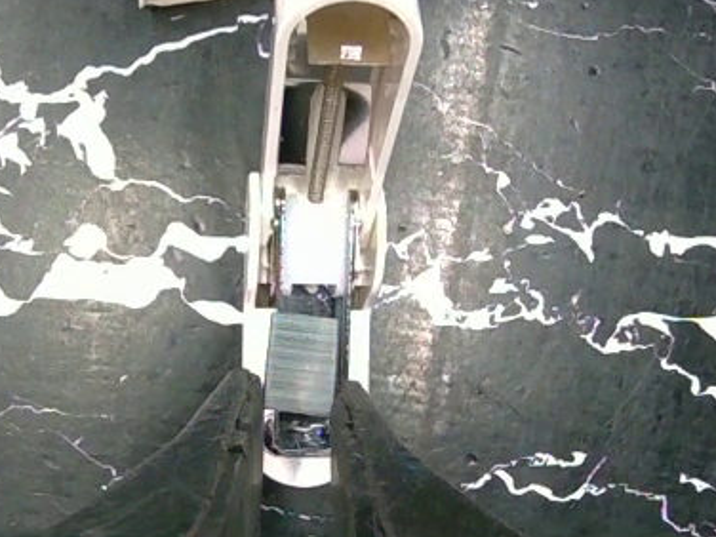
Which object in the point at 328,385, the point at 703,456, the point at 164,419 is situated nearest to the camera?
the point at 328,385

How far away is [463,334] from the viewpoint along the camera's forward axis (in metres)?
0.19

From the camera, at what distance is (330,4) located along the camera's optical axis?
11.8cm

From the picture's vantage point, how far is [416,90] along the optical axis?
0.629 feet

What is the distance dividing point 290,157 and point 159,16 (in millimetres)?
58

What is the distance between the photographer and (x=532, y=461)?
0.630 ft

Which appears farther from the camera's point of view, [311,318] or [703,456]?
[703,456]

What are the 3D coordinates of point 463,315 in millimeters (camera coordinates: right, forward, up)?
(24, 191, -11)

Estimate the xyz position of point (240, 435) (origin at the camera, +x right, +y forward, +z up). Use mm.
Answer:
(-16, 110, -23)

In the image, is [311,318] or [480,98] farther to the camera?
[480,98]

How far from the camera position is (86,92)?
17.9 centimetres

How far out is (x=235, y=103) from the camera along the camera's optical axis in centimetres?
18.5

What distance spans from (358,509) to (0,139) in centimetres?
13.0

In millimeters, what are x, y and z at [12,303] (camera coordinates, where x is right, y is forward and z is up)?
(-75, 174, -8)

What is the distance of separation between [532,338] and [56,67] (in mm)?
123

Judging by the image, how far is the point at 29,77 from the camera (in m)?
0.18

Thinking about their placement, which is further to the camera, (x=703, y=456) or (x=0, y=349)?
(x=703, y=456)

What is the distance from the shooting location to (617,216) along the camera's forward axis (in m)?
0.20

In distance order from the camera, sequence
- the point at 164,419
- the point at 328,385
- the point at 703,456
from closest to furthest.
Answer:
the point at 328,385, the point at 164,419, the point at 703,456

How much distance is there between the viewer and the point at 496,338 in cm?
19.2

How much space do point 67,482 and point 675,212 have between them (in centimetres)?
15.3

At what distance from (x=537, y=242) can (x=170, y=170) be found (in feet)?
0.28

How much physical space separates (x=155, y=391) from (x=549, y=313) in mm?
92
